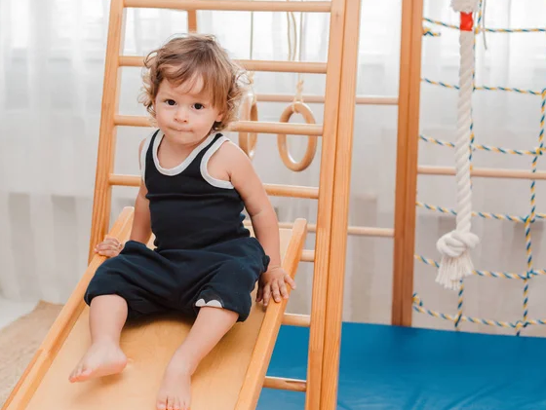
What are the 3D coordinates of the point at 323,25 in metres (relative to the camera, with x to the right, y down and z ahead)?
(0.13, -0.48, 1.97)

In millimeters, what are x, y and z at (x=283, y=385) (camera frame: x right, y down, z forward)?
(18, 326, 1325)

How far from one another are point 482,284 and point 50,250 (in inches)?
51.6

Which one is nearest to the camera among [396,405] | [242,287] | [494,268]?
[242,287]

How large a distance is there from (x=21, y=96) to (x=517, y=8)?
1.43 m

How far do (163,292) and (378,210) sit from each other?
3.39ft

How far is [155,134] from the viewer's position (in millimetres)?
1260

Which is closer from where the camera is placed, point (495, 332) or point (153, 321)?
point (153, 321)

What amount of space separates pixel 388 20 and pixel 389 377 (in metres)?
0.92

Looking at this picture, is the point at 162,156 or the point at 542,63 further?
the point at 542,63

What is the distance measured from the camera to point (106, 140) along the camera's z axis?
1.41m

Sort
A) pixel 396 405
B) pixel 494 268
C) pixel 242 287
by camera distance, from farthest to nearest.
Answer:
1. pixel 494 268
2. pixel 396 405
3. pixel 242 287

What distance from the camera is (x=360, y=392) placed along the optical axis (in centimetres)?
166

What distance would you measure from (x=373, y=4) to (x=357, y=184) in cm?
49

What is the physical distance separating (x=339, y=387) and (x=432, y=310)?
53 centimetres

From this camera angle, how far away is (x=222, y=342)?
114 cm

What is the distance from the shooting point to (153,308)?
1181 mm

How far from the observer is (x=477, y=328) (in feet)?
6.86

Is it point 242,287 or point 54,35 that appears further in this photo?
point 54,35

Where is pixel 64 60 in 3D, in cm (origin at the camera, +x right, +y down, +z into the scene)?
(-61, -43, 216)

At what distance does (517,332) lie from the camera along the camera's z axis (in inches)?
77.4

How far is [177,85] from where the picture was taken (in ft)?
3.72

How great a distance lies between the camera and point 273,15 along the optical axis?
198 cm
